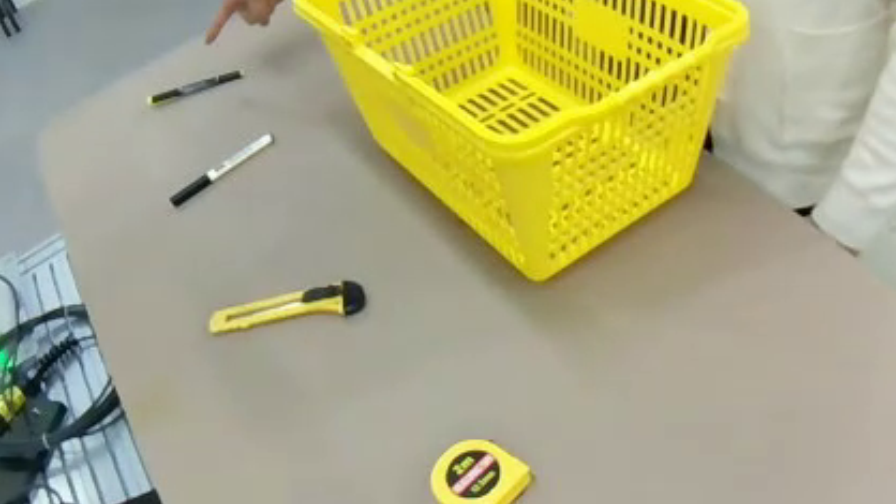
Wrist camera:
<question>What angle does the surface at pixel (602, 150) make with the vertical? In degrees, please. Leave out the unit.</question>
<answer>10</answer>
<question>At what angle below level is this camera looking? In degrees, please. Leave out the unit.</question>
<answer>46</answer>
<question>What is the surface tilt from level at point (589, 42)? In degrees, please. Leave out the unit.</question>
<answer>83</answer>
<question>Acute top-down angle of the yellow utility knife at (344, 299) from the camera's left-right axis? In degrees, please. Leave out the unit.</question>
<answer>2</answer>
